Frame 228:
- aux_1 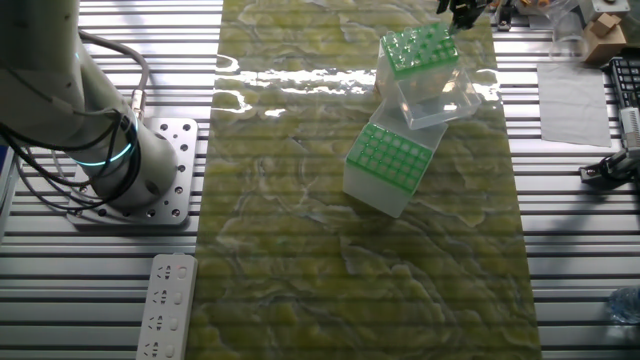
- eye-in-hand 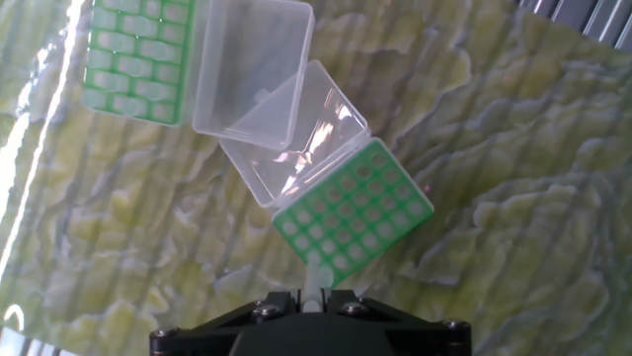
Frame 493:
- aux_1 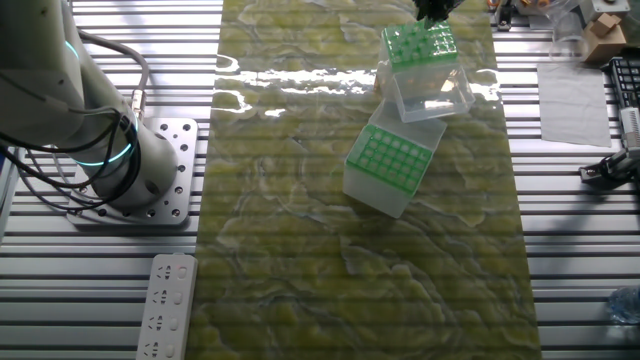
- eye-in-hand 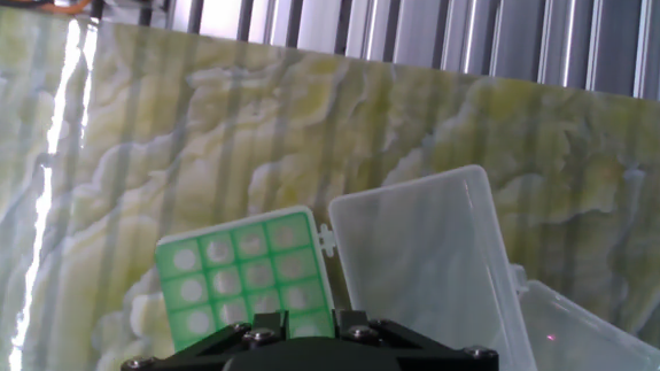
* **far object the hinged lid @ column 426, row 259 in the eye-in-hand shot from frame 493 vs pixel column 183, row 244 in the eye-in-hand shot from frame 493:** The hinged lid @ column 426, row 259 in the eye-in-hand shot from frame 493.
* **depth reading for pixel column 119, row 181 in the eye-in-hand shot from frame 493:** 40.7 centimetres.
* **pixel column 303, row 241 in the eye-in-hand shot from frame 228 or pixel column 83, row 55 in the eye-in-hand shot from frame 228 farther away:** Pixel column 83, row 55 in the eye-in-hand shot from frame 228.
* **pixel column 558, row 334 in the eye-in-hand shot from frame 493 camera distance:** 41.0 centimetres.
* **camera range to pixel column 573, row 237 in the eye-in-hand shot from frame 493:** 41.4 centimetres.
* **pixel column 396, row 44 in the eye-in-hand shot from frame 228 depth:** 50.6 centimetres.
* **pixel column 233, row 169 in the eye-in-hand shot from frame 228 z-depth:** 53.9 centimetres.
